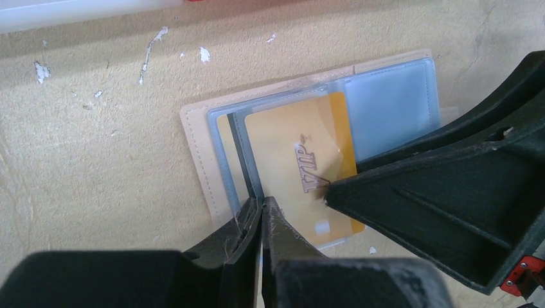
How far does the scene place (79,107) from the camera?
0.13m

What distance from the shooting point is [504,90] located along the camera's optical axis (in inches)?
5.18

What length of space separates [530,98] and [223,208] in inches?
6.23

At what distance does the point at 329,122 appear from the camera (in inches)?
6.13

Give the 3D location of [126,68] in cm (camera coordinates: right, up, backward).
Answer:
(-7.1, 4.2, -13.0)

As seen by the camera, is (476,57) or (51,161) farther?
(476,57)

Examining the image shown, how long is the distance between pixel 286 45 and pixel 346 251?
0.14 meters

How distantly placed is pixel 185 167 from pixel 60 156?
0.184ft

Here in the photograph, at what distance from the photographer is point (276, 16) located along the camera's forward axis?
0.483 ft

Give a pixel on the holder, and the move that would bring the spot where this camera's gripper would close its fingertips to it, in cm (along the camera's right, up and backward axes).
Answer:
(200, 151), offset (-3.2, 2.8, 0.2)

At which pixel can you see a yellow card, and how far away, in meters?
(295, 147), 0.153 meters

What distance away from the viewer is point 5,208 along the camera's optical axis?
0.407ft

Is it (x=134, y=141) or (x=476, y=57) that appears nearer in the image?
(x=134, y=141)

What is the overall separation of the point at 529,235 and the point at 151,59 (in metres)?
0.18

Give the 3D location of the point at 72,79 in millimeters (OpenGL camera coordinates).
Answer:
(-93, 35, -124)

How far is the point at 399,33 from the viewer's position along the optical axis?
171 mm

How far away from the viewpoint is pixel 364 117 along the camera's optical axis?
163 mm

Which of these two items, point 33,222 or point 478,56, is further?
point 478,56

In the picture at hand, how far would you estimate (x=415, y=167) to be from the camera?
12.4 centimetres
